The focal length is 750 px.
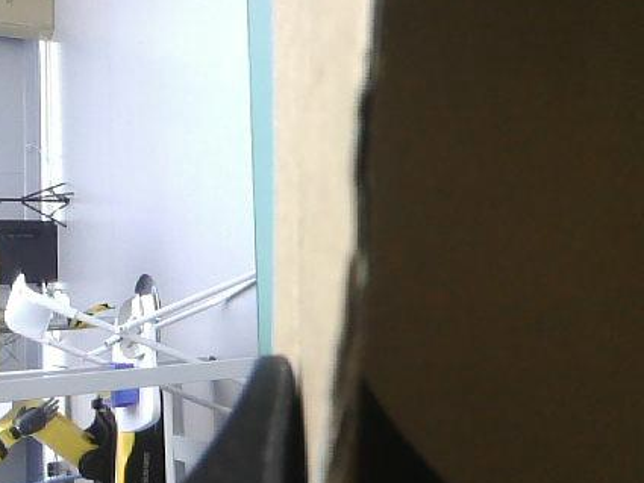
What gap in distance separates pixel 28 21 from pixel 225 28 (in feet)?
5.747

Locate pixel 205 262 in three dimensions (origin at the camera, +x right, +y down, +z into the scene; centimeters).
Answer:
(-37.6, 6.8, 240.2)

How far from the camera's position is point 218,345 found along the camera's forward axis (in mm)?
2367

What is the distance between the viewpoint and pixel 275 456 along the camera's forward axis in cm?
8.6

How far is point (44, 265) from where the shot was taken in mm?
3615

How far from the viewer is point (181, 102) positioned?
2576mm

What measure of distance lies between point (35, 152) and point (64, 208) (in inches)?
12.40

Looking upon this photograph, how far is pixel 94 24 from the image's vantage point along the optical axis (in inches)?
134.19

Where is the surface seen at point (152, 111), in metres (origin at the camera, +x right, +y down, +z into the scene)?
(-0.643, -0.495, 2.807)

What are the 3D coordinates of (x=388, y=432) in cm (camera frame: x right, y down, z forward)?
(0.8, 2.3, 9.1)

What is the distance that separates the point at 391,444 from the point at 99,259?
11.076 feet

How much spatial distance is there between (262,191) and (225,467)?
0.505m

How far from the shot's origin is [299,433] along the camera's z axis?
0.316ft

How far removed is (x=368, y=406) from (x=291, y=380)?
0.014m

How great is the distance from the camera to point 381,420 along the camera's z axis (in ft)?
0.310

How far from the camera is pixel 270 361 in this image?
4.46 inches

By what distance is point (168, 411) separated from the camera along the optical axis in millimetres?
2661
